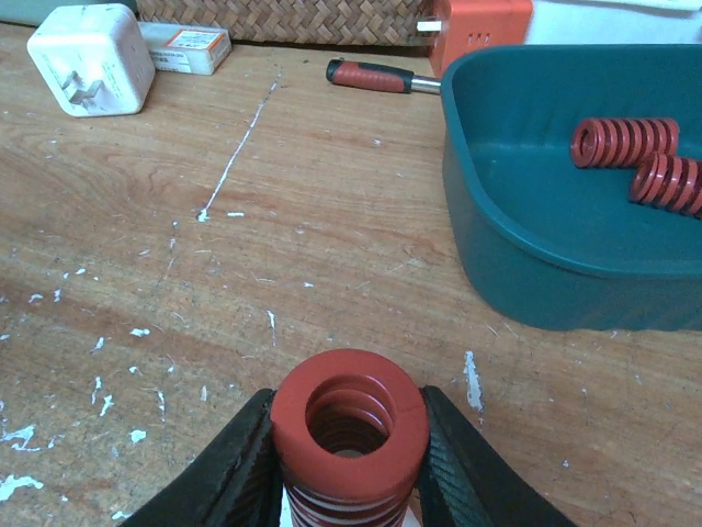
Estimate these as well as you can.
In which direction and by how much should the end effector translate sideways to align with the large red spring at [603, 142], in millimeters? Centering the tool tip on the large red spring at [603, 142] calls for a sideways translation of 148 mm to the right.
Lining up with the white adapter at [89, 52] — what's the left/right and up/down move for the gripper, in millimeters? To line the gripper up with the white adapter at [89, 52], it should move 174 mm to the left and 70 mm up.
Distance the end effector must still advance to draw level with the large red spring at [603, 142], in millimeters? To be level with the large red spring at [603, 142], the gripper must still advance 187 mm.
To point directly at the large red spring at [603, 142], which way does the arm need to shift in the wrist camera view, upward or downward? To face the large red spring at [603, 142] head-on, the arm should shift in its camera frame up.
